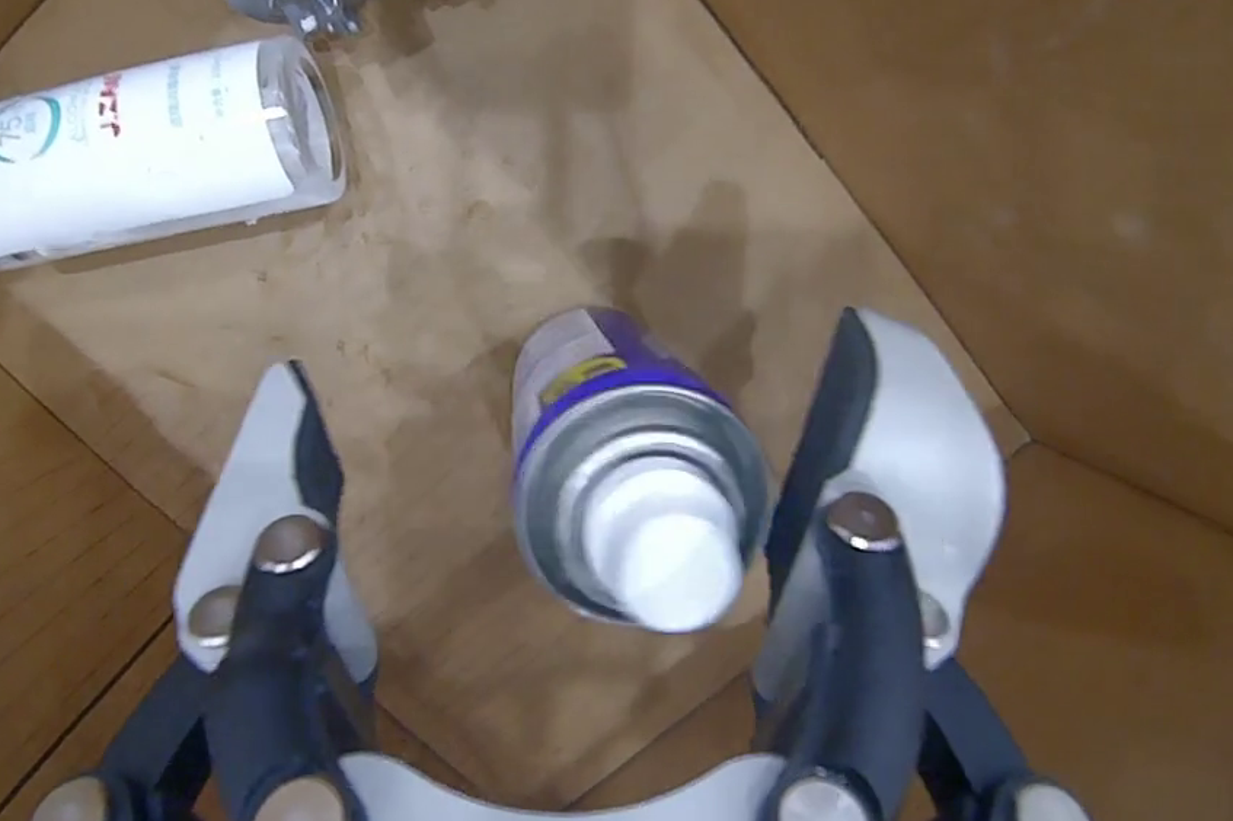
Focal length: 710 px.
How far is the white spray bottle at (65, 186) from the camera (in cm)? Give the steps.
Real span ≈ 4.0 cm
Opposite edges: (45, 90), (80, 257)
Apparent span = sqrt((80 - 45)^2 + (257 - 90)^2) = 171 px
Depth = focal length * real span / apparent span = 710 * 4.0 / 171 = 16.6 cm
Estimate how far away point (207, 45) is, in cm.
18.7
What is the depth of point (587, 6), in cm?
18.7
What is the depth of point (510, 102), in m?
0.191
